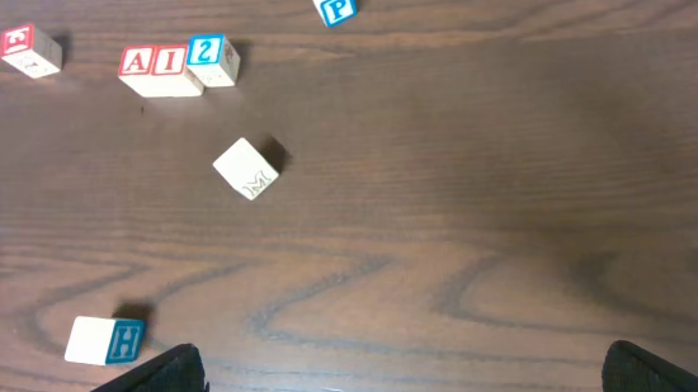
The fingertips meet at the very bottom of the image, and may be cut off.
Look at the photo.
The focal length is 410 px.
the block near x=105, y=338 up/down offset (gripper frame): 11.7cm down
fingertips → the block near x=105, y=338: 27.8cm
